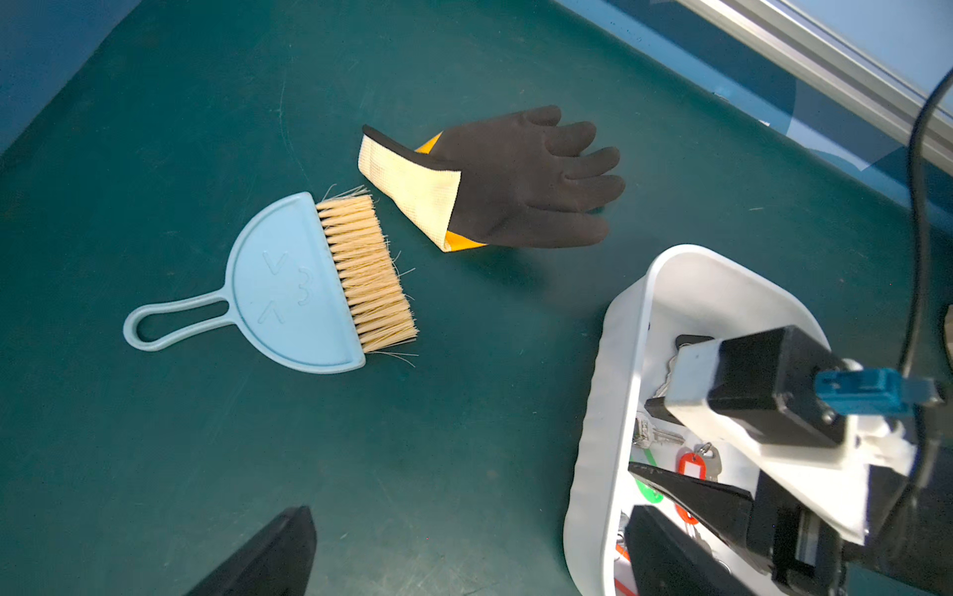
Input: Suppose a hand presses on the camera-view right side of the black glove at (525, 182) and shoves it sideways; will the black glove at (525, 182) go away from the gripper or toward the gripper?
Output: Toward the gripper.
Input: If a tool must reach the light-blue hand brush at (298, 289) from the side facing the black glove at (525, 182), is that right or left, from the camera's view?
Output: Right.
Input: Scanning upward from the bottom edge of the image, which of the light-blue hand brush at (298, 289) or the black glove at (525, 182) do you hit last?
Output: The black glove.
